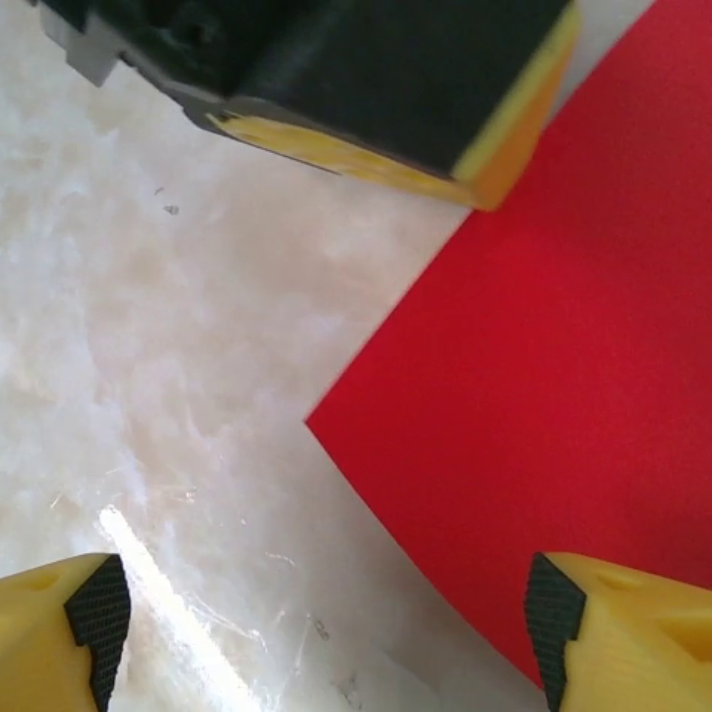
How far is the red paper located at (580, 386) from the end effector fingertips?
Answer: 0.090 m
